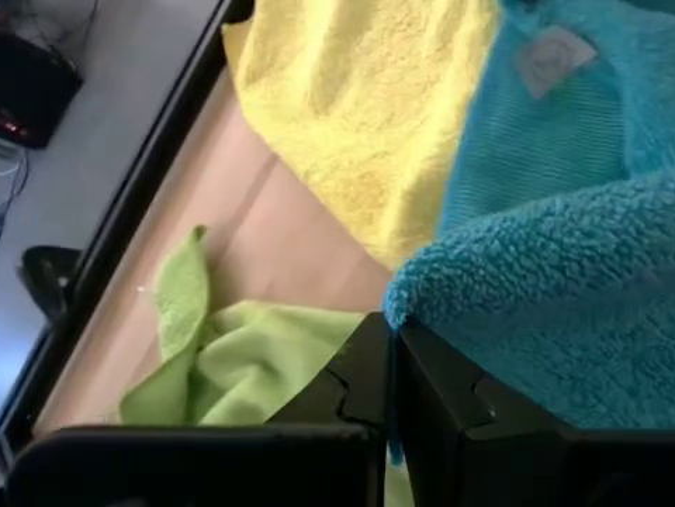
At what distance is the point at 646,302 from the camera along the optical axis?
11.1 cm

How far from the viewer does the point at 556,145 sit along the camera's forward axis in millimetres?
177

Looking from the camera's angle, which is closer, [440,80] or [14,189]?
[440,80]

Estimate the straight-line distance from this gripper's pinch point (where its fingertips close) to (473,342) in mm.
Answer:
19

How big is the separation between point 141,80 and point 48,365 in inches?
76.05

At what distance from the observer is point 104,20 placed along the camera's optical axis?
7.699 ft

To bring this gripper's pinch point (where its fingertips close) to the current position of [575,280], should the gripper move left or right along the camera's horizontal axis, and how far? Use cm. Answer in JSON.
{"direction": "right", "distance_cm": 4.1}

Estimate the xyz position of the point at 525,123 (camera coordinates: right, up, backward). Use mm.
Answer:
(76, 52, -180)

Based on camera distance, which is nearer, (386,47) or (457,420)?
(457,420)

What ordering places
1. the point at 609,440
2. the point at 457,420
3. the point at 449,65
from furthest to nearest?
the point at 449,65 → the point at 457,420 → the point at 609,440

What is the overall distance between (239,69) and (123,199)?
14.0 centimetres

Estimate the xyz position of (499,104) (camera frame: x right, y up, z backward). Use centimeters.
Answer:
(6.6, 6.1, -18.3)

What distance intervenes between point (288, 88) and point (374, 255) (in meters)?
0.15

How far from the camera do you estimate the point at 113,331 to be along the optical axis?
0.36 metres

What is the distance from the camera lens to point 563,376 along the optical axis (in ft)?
0.38

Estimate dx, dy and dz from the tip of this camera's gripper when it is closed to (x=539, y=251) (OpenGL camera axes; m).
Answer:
(0.032, 0.020, 0.005)

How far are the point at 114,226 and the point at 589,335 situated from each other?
359 mm

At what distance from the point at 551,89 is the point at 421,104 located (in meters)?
0.08

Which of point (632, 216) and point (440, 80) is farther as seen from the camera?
point (440, 80)

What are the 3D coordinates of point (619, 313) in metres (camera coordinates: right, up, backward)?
(0.072, -0.015, -0.112)

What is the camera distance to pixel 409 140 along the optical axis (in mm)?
247

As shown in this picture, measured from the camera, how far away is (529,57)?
7.39 inches

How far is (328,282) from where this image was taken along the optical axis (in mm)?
261

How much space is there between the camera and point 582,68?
0.18 meters

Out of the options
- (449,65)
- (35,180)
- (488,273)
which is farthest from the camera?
(35,180)

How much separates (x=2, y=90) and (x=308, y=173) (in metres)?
2.67

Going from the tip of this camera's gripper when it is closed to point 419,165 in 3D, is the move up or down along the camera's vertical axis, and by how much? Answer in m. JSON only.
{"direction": "up", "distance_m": 0.065}
